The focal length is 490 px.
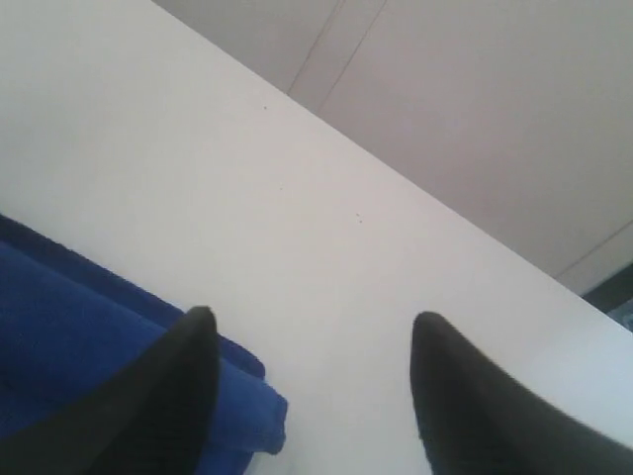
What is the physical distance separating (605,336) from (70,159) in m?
0.430

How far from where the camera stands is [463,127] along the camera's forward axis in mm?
818

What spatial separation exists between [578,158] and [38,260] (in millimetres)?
790

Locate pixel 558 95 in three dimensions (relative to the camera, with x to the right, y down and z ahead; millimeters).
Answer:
(367, -183, 743)

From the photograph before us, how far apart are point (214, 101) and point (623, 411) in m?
0.386

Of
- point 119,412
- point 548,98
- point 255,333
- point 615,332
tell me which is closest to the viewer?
point 119,412

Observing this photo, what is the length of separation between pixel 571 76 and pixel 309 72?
41.3 centimetres

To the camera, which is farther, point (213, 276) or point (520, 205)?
point (520, 205)

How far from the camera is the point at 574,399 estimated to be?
0.340m

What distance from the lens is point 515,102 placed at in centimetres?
76.9

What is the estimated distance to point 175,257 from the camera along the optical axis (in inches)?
10.45

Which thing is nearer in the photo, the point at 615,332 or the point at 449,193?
the point at 615,332

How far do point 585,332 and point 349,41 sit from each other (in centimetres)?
57.8

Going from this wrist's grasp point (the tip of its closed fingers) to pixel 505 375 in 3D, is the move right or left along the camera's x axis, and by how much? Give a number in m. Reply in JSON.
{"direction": "right", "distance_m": 0.035}

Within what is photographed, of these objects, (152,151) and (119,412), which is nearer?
(119,412)

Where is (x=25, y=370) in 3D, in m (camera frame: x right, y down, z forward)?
(-0.102, 0.054, 0.173)

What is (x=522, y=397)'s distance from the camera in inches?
3.19

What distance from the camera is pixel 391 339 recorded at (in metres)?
0.299

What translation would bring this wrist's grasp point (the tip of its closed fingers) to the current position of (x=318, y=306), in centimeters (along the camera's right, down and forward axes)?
(0.3, 2.2, 17.0)

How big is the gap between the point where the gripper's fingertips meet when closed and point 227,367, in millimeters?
88

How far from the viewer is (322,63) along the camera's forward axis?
2.764 feet

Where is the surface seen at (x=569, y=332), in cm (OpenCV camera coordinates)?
(20.5, 9.3, 39.7)

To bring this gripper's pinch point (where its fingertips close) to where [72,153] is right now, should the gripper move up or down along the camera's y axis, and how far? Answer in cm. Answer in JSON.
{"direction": "up", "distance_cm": 6.8}

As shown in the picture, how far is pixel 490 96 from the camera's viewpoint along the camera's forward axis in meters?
0.777

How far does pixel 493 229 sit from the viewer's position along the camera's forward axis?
909 millimetres

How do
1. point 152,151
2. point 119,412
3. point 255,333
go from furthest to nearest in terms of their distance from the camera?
point 152,151, point 255,333, point 119,412

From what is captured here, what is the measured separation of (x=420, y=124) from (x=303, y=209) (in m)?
0.549
